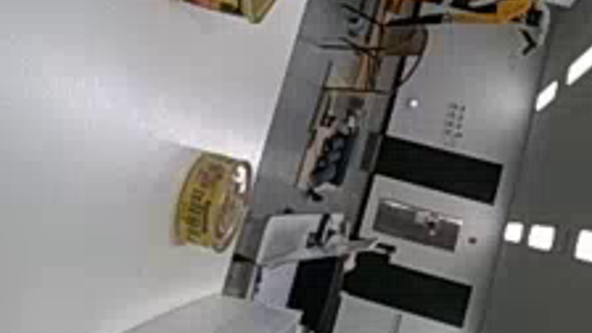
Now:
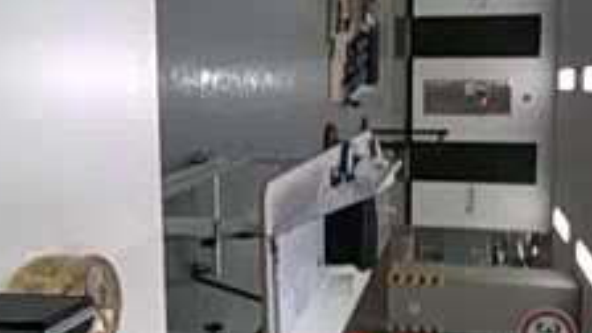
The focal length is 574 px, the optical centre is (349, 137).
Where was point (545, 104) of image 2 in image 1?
[488, 251]
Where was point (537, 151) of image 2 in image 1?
[471, 295]
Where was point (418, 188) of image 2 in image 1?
[347, 302]
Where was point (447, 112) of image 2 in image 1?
[394, 233]
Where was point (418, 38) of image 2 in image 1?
[385, 156]
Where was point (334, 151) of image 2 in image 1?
[315, 218]
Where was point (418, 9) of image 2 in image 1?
[392, 129]
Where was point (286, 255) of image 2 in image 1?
[264, 288]
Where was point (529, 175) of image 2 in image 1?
[458, 317]
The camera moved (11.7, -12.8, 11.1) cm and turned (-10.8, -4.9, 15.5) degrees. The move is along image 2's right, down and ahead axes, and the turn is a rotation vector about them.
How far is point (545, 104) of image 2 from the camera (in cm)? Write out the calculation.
Match in image 1: (488, 251)
Lens distortion: small
Corrected for the turn = (488, 251) rotated by (10.8, 4.9, -15.5) degrees = (550, 96)
Disparity in y = 96 - 104 = -8 px, too small to triangulate
Estimated depth ≈ 767.1 cm
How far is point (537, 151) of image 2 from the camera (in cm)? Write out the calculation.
Match in image 1: (471, 295)
Lens distortion: small
Corrected for the turn = (471, 295) rotated by (10.8, 4.9, -15.5) degrees = (542, 142)
Disparity in y = 142 - 151 = -9 px, too small to triangulate
Estimated depth ≈ 791.4 cm
